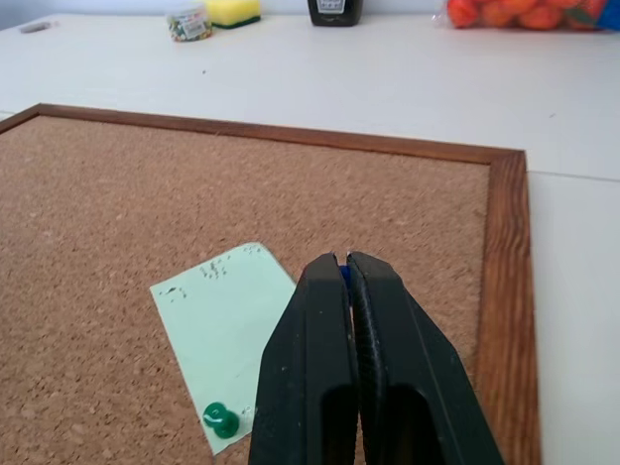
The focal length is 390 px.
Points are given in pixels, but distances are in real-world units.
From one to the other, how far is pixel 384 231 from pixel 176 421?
11.1cm

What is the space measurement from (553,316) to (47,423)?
0.181 meters

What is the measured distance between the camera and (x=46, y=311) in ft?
0.504

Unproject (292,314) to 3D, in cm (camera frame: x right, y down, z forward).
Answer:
(-0.3, 1.6, 7.5)

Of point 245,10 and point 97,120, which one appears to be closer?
point 97,120

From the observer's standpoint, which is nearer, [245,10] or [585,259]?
[585,259]

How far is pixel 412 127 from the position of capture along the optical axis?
274 mm

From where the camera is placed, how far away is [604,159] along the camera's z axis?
0.229 metres

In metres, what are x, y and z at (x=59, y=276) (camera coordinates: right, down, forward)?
(-0.111, 0.019, 0.169)

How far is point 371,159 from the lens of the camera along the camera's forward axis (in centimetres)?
22.6

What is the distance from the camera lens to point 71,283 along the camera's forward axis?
165 millimetres

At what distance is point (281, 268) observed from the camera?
16.3 centimetres

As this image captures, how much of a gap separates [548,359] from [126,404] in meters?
0.143

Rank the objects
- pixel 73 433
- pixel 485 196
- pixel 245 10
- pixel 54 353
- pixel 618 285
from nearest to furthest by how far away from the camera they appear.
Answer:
pixel 73 433 < pixel 54 353 < pixel 618 285 < pixel 485 196 < pixel 245 10

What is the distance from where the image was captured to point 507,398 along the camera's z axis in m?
0.113

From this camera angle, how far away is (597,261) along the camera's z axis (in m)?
0.171

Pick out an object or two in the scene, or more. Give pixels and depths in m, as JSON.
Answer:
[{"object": "green pushpin", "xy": [223, 420], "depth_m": 0.110}, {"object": "green note", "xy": [229, 325], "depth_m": 0.142}]

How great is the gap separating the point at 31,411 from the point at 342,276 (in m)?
0.112
